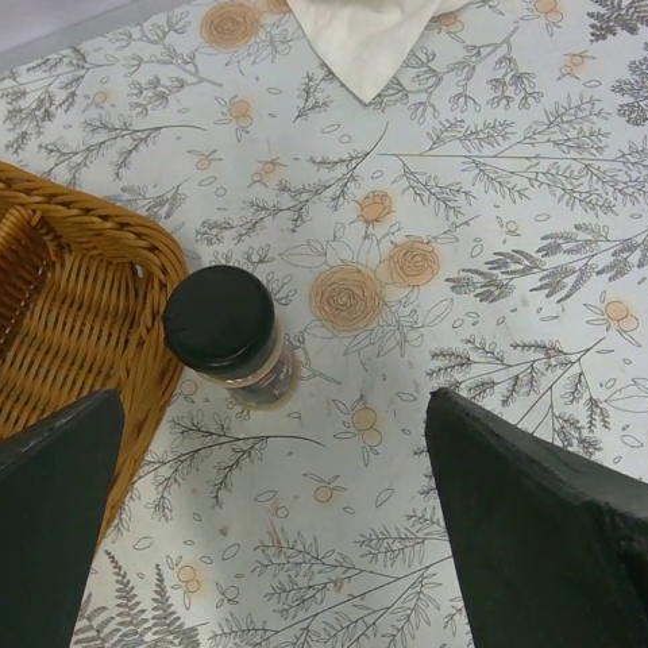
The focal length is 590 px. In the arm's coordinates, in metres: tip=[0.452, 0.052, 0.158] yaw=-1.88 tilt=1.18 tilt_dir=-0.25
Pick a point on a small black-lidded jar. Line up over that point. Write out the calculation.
Small black-lidded jar: at (226, 331)
Spot straight below the gripper: (320, 456)
Gap right in the image ~ -0.024 m
Gap up in the image ~ 0.035 m
Image right, in the arm's axes = (cos(yaw), sin(yaw)) = (cos(-1.88), sin(-1.88)) = (-0.304, -0.953)
Image up, in the arm's axes = (-sin(yaw), cos(yaw)) = (0.953, -0.304)
Move = gap right * image right + gap up * image up = -0.024 * (-0.304, -0.953) + 0.035 * (0.953, -0.304) = (0.041, 0.012) m
New position = tip + move = (0.452, 0.052) + (0.041, 0.012) = (0.493, 0.064) m
Distance to move = sqrt(0.041**2 + 0.012**2) = 0.043 m
Lined up before the move (within 0.02 m)? 0.043 >= 0.02, so no
